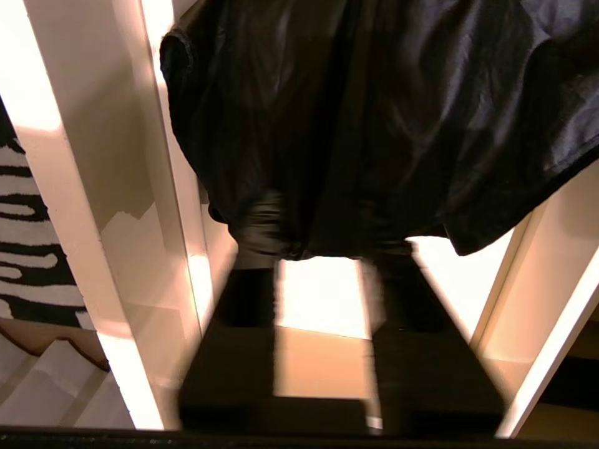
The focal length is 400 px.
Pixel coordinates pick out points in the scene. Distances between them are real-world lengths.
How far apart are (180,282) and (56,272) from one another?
2.136ft

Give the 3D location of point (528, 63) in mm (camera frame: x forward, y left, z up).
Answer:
(138, -77, 54)

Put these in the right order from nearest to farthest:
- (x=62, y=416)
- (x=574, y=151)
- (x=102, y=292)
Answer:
1. (x=574, y=151)
2. (x=102, y=292)
3. (x=62, y=416)

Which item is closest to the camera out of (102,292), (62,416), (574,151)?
(574,151)

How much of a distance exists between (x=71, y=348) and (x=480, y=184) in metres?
0.97

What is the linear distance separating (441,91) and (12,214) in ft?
2.56

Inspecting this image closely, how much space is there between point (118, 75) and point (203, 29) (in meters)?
0.04

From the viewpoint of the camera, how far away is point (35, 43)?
12.8cm

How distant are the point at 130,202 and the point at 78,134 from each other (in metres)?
0.04

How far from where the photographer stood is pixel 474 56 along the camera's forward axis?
0.14 meters

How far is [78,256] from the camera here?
17.5 cm

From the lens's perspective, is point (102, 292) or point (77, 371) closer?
point (102, 292)

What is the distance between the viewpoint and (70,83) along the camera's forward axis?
14.3 cm

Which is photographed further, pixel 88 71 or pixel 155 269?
pixel 155 269

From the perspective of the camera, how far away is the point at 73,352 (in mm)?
875

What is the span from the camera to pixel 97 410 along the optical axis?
0.82 meters

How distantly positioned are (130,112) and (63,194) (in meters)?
0.04

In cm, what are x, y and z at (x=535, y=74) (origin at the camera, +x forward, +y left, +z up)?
(13.8, -7.9, 5.0)

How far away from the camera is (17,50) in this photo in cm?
13.0

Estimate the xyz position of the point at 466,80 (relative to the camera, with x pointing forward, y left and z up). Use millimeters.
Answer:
(141, -57, 49)

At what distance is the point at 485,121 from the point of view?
0.466 ft

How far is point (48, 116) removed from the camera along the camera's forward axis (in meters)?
0.14
